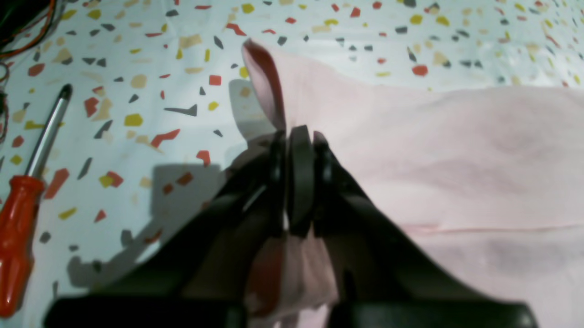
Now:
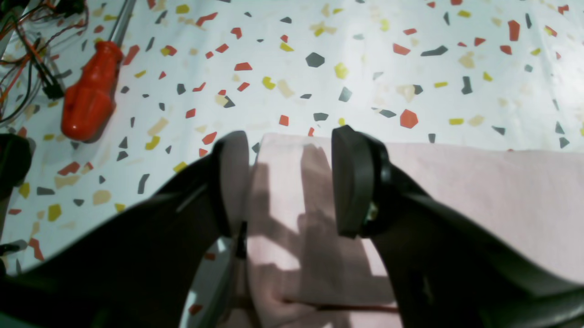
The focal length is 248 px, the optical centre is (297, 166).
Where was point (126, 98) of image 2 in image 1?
[46, 250]
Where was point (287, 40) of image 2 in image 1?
hidden
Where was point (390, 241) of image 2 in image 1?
on the gripper
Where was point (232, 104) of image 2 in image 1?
hidden
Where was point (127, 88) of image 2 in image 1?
[48, 235]
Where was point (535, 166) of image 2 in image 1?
out of view
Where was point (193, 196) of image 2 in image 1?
on the gripper
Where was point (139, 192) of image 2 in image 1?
out of view
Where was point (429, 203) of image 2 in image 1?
on the gripper
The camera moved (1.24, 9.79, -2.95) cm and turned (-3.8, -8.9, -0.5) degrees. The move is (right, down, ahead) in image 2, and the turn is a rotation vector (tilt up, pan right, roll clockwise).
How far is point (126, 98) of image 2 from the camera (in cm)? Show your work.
Same point in image 1: (46, 250)
Lens distortion: small
With the camera's turn undone = (46, 250) rotated by (3.8, 8.9, 0.5) degrees = (117, 221)
Disparity in y = 221 - 98 = 123 px
Pixels from centre = 221 - 166 = 55 px
Depth = (focal length * move down - pixels from centre * move ahead) / disparity = (248 * 9.79 - 55 * (-2.95)) / 123 = (2427.92 - (-162.25)) / 123 = 2590.17 / 123 = 21.1 cm
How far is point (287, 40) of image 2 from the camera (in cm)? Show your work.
Same point in image 1: hidden, so can't triangulate
Estimated depth ~ 20.6 cm
